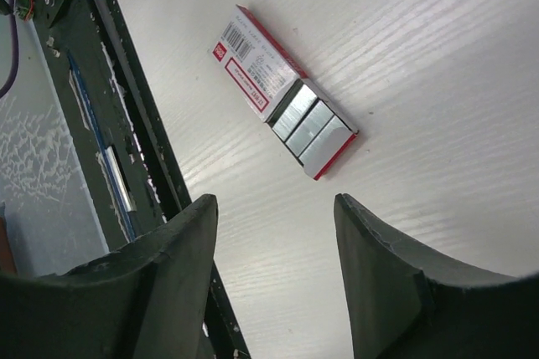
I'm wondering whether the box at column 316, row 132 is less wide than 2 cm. No
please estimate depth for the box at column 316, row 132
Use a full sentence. Seen from the camera, the box at column 316, row 132 lies at a depth of 211 mm.
